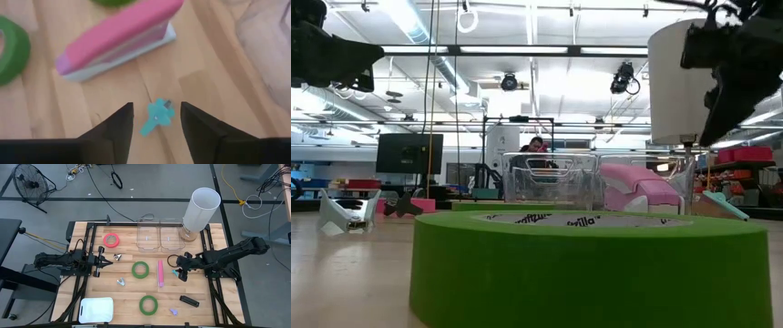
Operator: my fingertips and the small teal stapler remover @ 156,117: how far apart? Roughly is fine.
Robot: approximately 95 millimeters
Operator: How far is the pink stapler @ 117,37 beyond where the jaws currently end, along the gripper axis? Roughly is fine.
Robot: approximately 75 millimeters
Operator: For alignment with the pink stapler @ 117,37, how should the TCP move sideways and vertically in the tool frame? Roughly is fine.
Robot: left: 40 millimeters, up: 45 millimeters
